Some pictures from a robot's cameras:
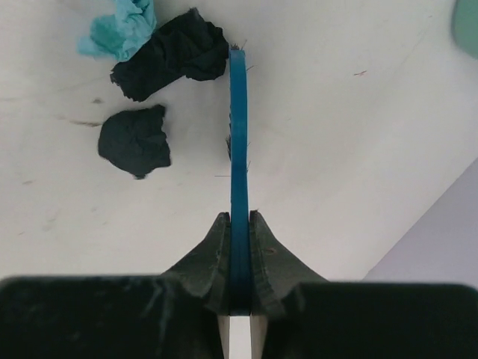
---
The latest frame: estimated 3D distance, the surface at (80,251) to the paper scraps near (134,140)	114 millimeters
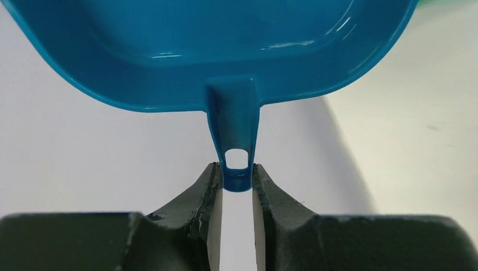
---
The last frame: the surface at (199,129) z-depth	525 millimeters
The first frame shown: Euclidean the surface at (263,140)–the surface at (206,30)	104 millimeters
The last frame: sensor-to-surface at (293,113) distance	562 millimeters
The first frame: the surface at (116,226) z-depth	261 millimeters
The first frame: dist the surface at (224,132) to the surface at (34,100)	124 millimeters
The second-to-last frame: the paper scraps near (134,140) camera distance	212 millimeters
